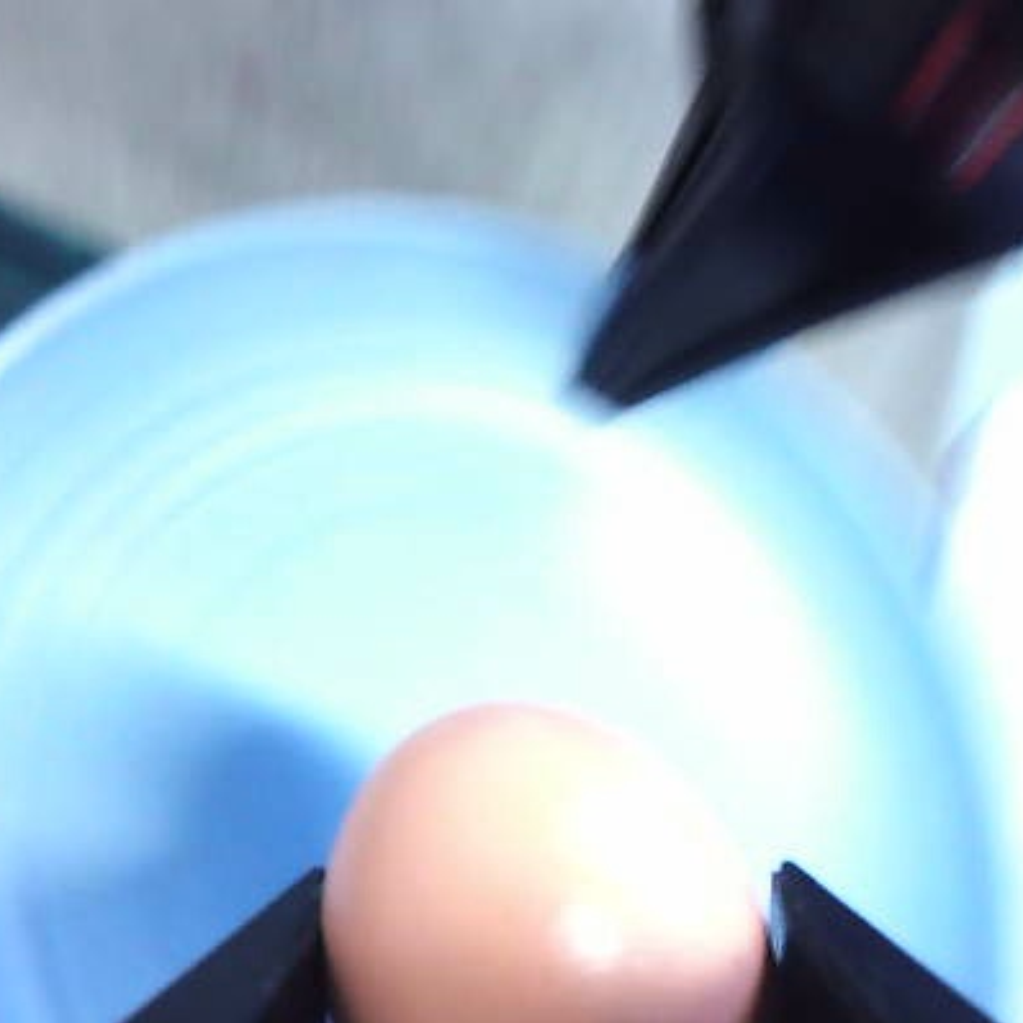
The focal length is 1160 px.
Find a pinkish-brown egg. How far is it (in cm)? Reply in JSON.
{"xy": [548, 944], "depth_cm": 9.1}
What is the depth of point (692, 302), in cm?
18.6
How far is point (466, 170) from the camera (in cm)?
36.7
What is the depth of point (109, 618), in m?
0.189
